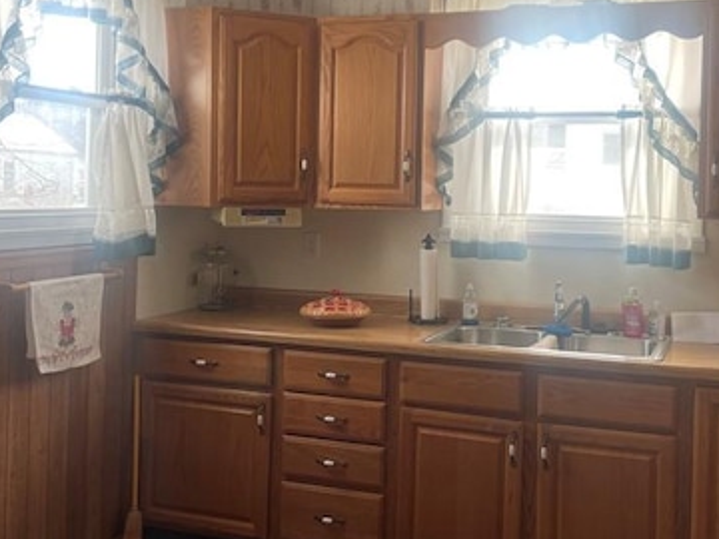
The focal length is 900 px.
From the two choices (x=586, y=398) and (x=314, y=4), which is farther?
(x=314, y=4)

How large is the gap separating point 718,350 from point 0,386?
2.42 m

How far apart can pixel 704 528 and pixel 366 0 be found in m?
2.42

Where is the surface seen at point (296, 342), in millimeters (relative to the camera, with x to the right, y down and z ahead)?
(-230, 267, 3358)

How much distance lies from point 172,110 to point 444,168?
1.09 m

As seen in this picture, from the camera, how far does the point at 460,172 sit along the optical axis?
3626mm

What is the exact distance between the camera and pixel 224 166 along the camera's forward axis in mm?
3526

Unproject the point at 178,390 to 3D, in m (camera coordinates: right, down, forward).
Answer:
(-0.70, 0.47, 3.55)

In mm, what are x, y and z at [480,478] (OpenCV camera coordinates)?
(420, 721, 3147)

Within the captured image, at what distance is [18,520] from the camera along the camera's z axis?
3.11 meters

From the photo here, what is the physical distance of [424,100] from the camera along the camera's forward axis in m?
3.49

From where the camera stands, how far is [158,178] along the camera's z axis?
3.58 metres

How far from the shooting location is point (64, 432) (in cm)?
329

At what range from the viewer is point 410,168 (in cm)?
350

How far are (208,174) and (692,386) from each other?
1928mm

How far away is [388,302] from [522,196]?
75 cm

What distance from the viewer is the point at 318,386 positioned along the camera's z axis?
3.35 meters

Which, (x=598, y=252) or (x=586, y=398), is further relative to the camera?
(x=598, y=252)

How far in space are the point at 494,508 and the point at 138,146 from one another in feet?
6.03

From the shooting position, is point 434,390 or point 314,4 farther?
point 314,4

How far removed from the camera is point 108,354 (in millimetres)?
3504
